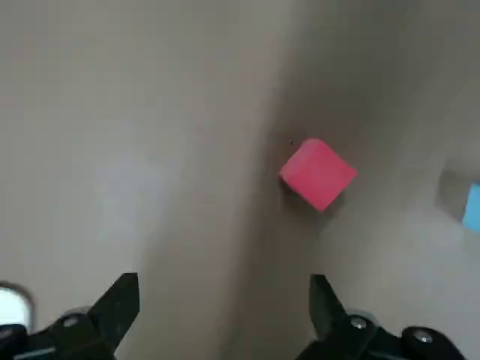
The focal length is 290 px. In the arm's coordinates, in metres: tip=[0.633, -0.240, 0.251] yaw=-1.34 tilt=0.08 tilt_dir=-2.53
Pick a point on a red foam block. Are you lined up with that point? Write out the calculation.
Red foam block: pixel (316, 172)
Spot straight below the gripper: (233, 185)
Error right in the image: about 0.096 m
Error up in the image: about 0.027 m
Image right, in the arm's axes = (cos(yaw), sin(yaw)) = (cos(-1.34), sin(-1.34)) = (0.229, -0.973)
Image up, in the arm's axes = (-sin(yaw), cos(yaw)) = (0.973, 0.229)
Move = error right * image right + error up * image up = 0.096 * (0.229, -0.973) + 0.027 * (0.973, 0.229) = (0.048, -0.087) m
Target = tip + move = (0.633, -0.240) + (0.048, -0.087) = (0.681, -0.327) m
Length of the move = sqrt(0.048^2 + (-0.087)^2) = 0.099 m
Lined up (within 0.02 m)? 0.099 >= 0.02, so no
